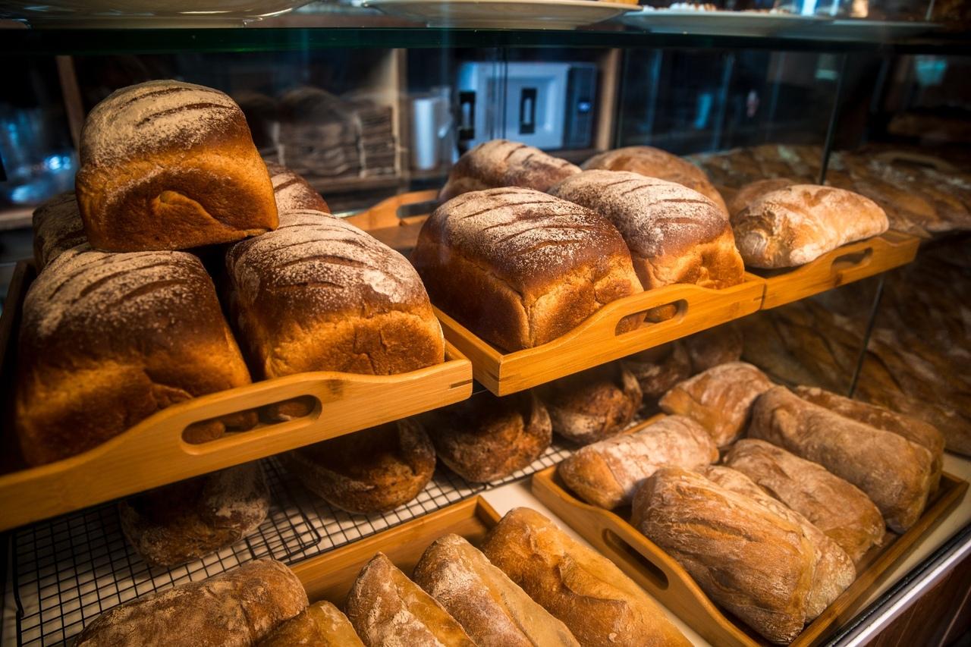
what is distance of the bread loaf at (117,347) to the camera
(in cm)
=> Around 44.4 cm
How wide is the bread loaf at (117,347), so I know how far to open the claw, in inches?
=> Around 5.3 in
